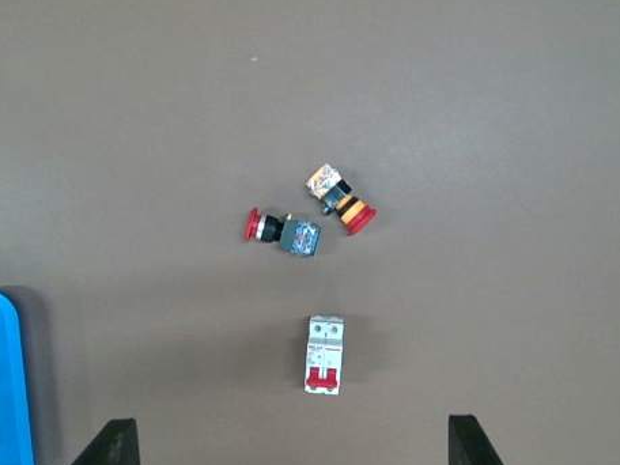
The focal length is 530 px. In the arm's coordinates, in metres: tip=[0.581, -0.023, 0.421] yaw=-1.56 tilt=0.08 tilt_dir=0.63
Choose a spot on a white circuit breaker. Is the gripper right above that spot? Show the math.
White circuit breaker: pixel (326, 328)
Spot straight below the gripper: (331, 266)
Gap right in the image ~ -0.005 m
Gap up in the image ~ -0.060 m
Image right, in the arm's axes = (cos(yaw), sin(yaw)) = (cos(-1.56), sin(-1.56)) = (0.011, -1.000)
Image up, in the arm's axes = (-sin(yaw), cos(yaw)) = (1.000, 0.011)
Move = gap right * image right + gap up * image up = -0.005 * (0.011, -1.000) + (-0.060) * (1.000, 0.011) = (-0.060, 0.004) m
Goal = tip + move = (0.581, -0.023) + (-0.060, 0.004) = (0.521, -0.019) m
Distance to move = sqrt((-0.060)**2 + 0.004**2) = 0.060 m
Lined up (within 0.02 m)? 0.060 >= 0.02, so no
